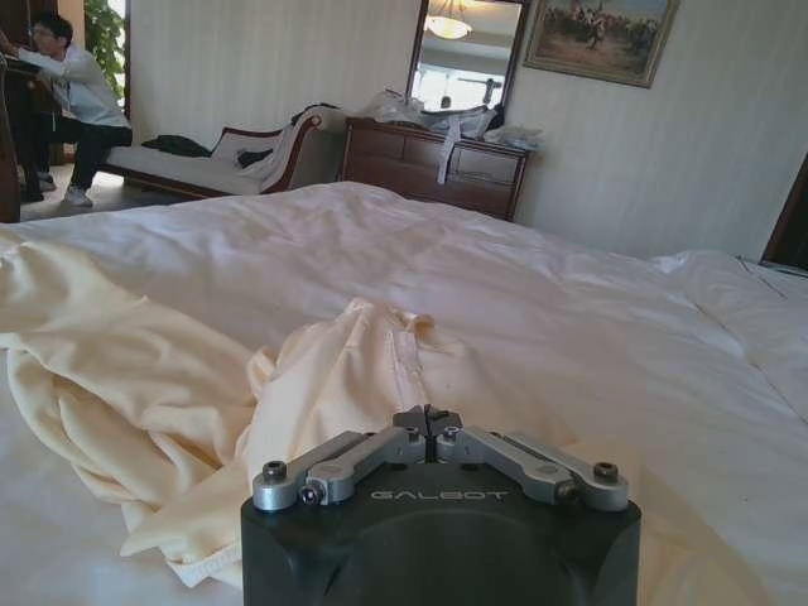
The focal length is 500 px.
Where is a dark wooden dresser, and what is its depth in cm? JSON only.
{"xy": [397, 158], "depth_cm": 314.4}
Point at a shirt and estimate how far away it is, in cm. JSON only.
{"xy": [77, 82], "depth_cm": 322.4}
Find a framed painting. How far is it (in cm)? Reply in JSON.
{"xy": [610, 41], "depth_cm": 306.3}
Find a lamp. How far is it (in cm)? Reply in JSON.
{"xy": [450, 28], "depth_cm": 325.9}
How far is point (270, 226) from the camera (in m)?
0.92
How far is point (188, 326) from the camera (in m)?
0.44
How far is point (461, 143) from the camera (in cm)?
301.4
